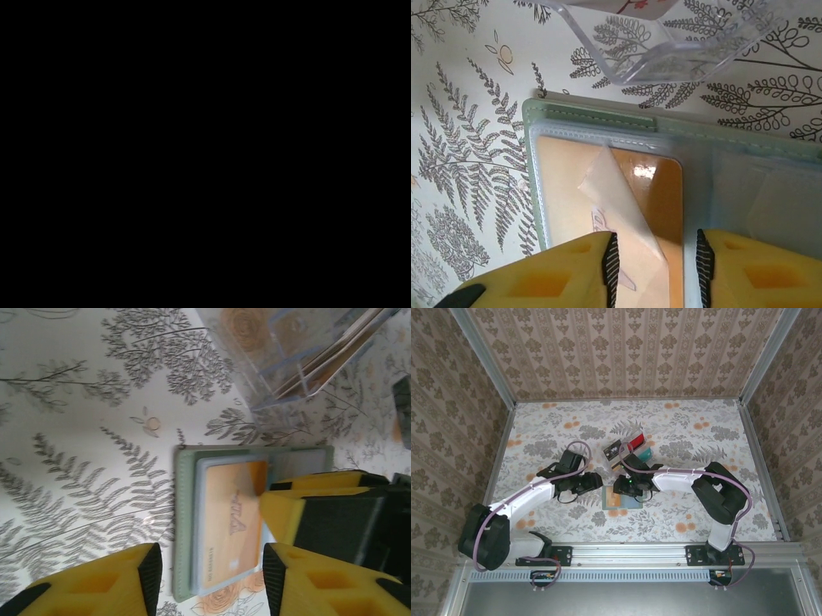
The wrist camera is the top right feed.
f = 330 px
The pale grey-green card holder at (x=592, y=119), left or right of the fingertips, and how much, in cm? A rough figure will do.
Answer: left 2
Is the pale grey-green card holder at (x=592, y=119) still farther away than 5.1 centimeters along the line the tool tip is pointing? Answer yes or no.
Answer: No
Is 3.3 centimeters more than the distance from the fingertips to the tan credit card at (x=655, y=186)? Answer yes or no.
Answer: Yes
